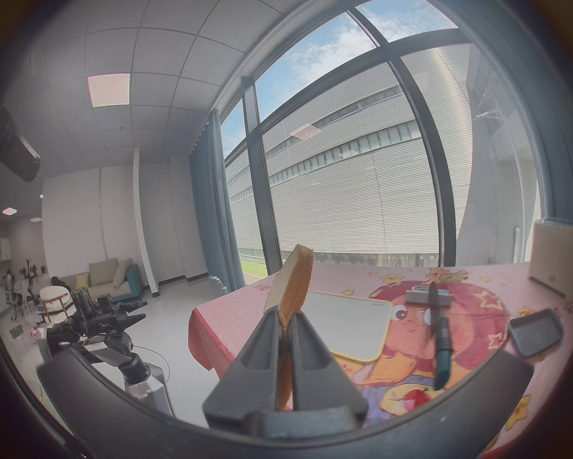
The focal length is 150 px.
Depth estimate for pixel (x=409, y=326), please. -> 8.0 inches
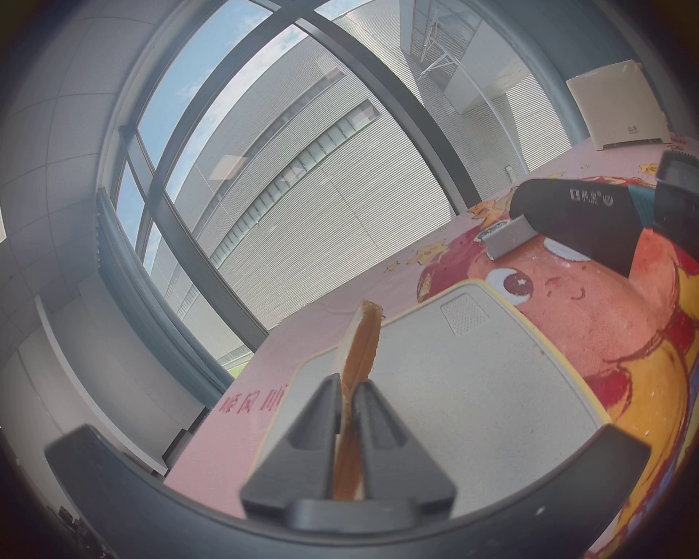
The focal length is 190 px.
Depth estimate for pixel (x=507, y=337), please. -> 3.7 inches
